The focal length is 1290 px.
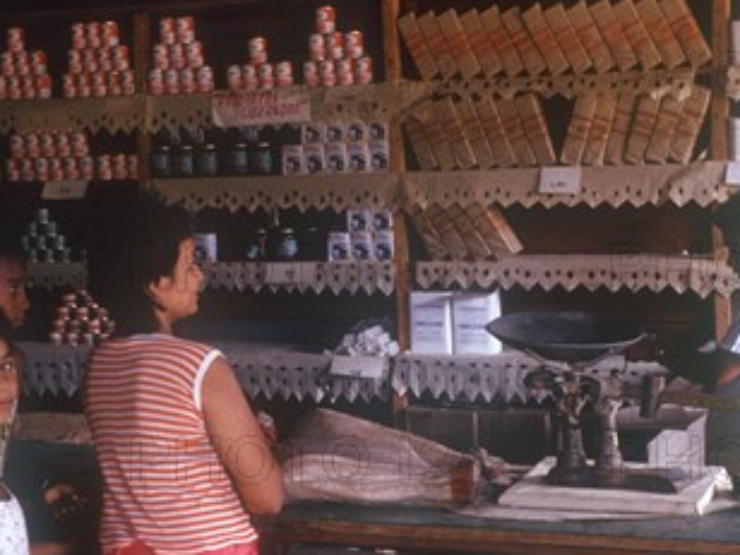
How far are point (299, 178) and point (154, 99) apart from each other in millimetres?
768

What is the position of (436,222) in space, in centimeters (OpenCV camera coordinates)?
(28, -23, 537)

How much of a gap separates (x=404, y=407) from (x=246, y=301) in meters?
1.13

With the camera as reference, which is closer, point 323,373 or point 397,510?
point 397,510

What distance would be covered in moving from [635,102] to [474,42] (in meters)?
0.68

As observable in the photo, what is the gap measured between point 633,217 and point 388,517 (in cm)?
304

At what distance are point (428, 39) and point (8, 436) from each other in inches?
112

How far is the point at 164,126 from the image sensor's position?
5.68 metres

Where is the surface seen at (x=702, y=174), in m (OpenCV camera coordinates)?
(1.25, -0.39, 4.86)

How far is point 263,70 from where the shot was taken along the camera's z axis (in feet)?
18.1

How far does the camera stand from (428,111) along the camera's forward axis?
5.29 meters

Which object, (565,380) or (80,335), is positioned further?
(80,335)

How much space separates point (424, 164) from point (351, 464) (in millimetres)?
2572

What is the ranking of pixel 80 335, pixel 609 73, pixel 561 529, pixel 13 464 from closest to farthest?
pixel 561 529, pixel 13 464, pixel 609 73, pixel 80 335

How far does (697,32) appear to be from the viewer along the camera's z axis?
489 cm

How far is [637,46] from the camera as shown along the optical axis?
4.94 m

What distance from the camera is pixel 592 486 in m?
2.78

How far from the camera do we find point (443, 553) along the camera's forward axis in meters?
2.77

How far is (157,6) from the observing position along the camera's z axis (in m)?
5.77

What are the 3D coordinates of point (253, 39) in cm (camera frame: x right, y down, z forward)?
(-52, -106, 575)

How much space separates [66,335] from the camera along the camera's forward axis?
19.8 feet

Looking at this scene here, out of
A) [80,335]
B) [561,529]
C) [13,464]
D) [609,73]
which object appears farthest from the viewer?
[80,335]
